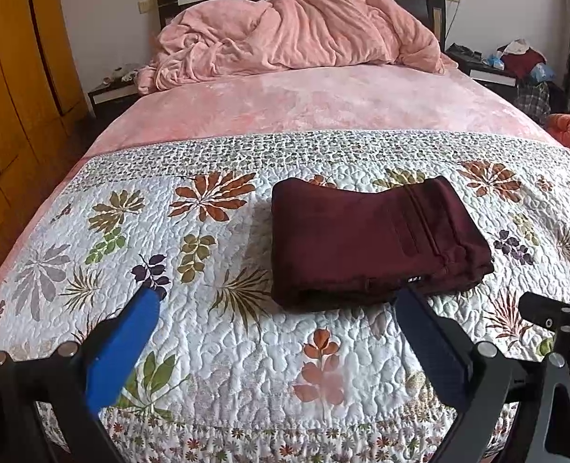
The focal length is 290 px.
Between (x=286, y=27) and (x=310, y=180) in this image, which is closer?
(x=310, y=180)

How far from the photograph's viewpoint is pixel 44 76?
4.136 ft

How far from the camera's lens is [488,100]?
908 millimetres

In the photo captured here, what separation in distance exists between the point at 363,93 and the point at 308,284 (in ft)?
2.817

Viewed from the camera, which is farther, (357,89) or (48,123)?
(48,123)

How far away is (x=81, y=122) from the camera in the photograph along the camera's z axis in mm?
1771

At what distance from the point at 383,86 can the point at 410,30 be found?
1.688 feet

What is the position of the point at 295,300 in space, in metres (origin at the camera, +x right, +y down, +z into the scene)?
(0.014, 0.086, 0.359)

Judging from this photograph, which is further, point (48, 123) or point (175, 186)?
point (48, 123)

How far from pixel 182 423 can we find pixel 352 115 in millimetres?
839

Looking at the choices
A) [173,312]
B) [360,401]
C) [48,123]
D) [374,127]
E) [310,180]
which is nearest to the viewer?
[360,401]

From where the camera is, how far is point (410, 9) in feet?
4.544

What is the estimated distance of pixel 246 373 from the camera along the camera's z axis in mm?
325

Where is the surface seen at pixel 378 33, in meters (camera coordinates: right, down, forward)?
(0.462, -0.945, 1.120)

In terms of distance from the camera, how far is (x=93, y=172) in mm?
692

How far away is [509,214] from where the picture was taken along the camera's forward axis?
1.520 ft

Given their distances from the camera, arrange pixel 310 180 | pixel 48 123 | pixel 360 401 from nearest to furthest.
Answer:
pixel 360 401 → pixel 310 180 → pixel 48 123

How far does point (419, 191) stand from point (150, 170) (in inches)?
23.67

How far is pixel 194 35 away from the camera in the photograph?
106.7cm

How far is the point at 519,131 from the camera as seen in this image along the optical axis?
28.29 inches

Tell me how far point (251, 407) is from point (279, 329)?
0.110m

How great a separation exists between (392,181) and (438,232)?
0.731 feet

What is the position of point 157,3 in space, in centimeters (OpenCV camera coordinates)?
(-82.6, -146.8, 132.5)
